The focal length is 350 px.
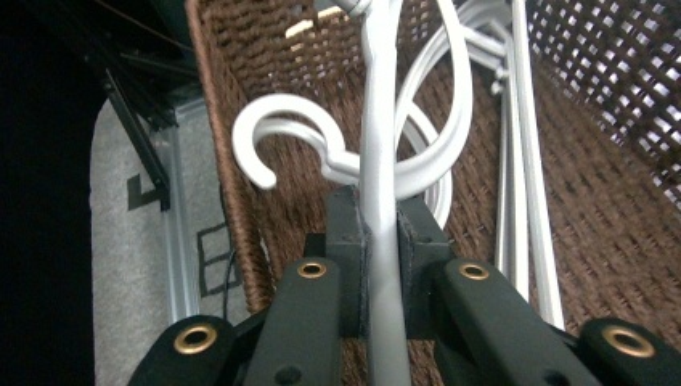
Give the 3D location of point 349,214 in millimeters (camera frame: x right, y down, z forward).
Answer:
(2, 6, 93)

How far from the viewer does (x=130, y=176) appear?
45.63 inches

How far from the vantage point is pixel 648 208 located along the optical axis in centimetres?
23.9

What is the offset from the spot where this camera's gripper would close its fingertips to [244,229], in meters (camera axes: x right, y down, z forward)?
(-0.051, 0.008, 0.038)

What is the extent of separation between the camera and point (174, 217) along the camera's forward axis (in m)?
1.073

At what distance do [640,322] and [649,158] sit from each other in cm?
11.3

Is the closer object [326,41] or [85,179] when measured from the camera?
[326,41]

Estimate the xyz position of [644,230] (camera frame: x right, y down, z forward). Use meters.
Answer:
(0.206, 0.025, 0.234)

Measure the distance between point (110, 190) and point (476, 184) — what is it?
4.050 ft

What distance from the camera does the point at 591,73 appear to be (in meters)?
0.260

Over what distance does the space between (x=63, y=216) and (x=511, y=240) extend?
102.5 centimetres

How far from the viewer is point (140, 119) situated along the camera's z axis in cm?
116.7

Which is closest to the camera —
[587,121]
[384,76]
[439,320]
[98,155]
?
[439,320]

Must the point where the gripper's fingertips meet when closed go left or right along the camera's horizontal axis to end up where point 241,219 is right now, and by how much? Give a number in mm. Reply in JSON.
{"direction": "left", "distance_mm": 53}

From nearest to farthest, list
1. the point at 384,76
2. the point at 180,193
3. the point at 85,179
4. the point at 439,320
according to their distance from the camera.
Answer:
the point at 439,320
the point at 384,76
the point at 85,179
the point at 180,193

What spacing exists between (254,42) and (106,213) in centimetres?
109.5

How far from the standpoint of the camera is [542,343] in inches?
2.09

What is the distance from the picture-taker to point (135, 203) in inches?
43.75

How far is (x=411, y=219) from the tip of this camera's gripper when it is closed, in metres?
0.025

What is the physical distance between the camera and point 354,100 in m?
0.318

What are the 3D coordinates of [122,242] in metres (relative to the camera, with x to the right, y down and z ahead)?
(-0.664, 0.149, 1.056)

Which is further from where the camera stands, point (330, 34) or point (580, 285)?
point (330, 34)

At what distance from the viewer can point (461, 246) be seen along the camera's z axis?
0.821 feet

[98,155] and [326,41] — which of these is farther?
[98,155]

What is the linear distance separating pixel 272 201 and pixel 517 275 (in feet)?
0.549

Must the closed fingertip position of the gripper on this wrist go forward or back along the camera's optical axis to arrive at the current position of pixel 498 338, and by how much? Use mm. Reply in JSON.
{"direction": "back", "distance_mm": 60}

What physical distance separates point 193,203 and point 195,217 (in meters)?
0.051
